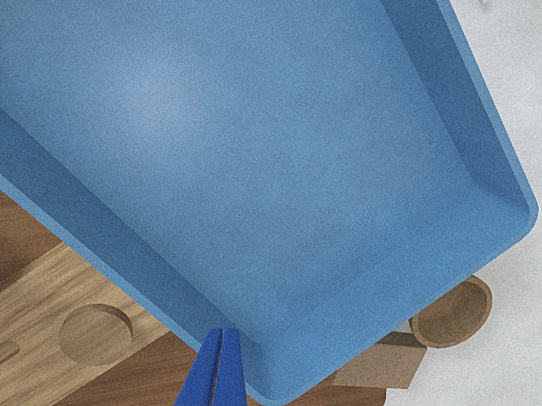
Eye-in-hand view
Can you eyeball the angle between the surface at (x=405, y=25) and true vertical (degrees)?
0 deg
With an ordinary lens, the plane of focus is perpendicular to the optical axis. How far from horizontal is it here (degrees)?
25 deg
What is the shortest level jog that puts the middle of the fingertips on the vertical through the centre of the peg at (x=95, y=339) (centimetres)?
10 cm
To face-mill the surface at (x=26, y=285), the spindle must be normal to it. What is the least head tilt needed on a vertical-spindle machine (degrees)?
0 deg
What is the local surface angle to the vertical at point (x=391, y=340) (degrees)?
0 deg
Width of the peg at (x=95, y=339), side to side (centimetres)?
4 cm
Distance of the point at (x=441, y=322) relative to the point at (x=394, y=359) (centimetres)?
4 cm
